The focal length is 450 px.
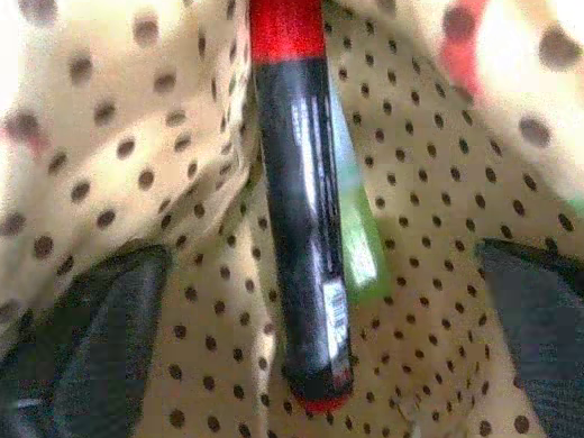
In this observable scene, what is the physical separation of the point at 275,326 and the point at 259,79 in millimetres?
71

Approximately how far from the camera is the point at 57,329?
0.212 feet

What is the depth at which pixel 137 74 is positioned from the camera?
6.9cm

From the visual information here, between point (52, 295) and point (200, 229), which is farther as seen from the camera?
point (200, 229)

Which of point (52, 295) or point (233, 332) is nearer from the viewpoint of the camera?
point (52, 295)

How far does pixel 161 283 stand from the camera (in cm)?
8.7

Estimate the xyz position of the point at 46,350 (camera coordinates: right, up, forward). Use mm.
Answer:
(-34, -18, 62)

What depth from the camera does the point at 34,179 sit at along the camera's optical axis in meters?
0.064

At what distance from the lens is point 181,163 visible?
9.7 centimetres

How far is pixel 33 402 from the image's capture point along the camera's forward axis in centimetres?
5.5

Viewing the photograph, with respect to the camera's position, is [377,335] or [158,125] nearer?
[158,125]

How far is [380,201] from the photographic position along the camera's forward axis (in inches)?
5.49

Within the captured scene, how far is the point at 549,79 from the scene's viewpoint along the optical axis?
0.057m

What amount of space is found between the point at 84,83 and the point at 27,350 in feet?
0.127

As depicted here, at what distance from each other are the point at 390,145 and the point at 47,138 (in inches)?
3.78

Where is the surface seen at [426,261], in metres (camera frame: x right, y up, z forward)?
(0.040, -0.013, 0.132)

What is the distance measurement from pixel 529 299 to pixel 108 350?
2.88 inches

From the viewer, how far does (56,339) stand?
0.063 m

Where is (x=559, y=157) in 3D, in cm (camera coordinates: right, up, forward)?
(4.0, 0.9, 6.5)

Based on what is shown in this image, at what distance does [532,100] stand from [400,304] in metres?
0.089

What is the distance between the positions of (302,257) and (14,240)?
0.222ft
